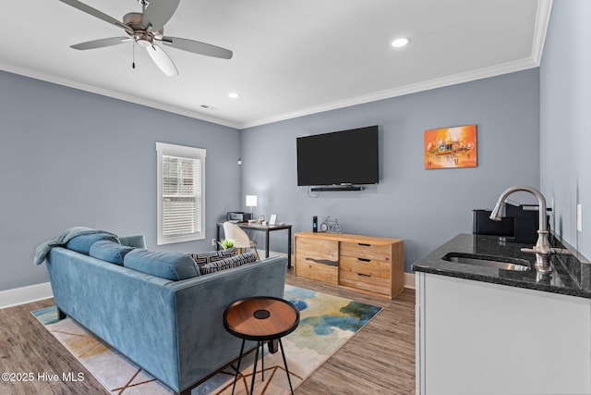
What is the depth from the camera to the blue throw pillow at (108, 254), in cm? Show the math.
Edges: (89, 255), (133, 248)
Actual size across the view ≈ 32.8 cm
Size in the image = √((133 − 89)² + (255 − 248)²) = 45 px
Focal length ≈ 290 px
Depth = focal length × actual size / size in the image = 290 × 32.8 / 45 = 211.4 cm
